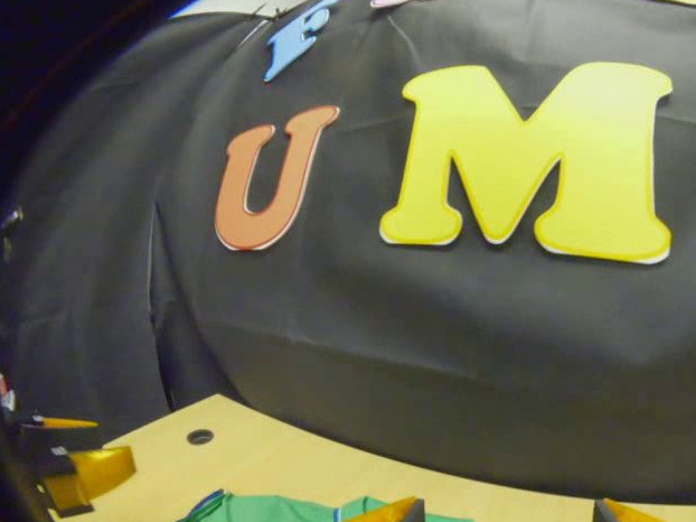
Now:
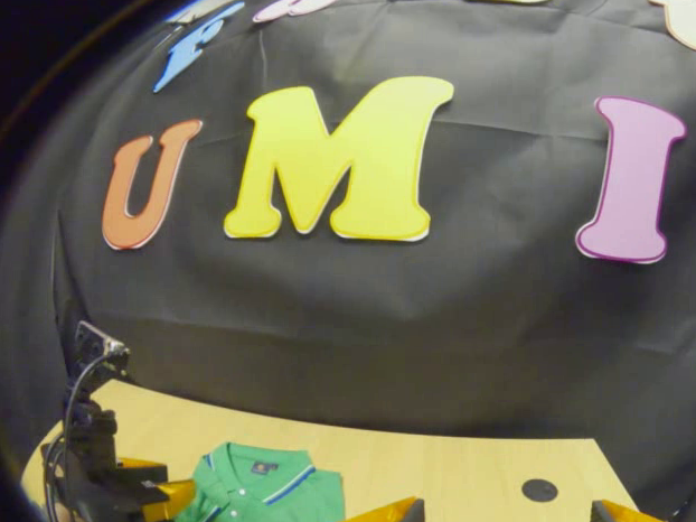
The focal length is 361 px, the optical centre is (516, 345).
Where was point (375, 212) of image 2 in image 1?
[597, 221]
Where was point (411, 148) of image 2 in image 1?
[638, 144]
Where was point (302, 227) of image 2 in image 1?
[494, 235]
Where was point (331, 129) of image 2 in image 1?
[525, 115]
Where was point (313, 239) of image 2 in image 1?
[508, 251]
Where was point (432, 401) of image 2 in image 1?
[645, 466]
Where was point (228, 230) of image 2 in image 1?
[386, 233]
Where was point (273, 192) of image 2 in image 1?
[450, 188]
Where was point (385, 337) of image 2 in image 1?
[604, 386]
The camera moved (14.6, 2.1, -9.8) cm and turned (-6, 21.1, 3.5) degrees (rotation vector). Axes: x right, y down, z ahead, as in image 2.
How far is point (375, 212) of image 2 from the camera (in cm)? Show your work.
Same point in image 1: (597, 221)
Lens distortion: too large to triangulate
Estimated depth ≈ 45.6 cm
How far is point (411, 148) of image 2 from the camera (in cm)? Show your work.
Same point in image 1: (638, 144)
Lens distortion: too large to triangulate
Estimated depth ≈ 43.2 cm
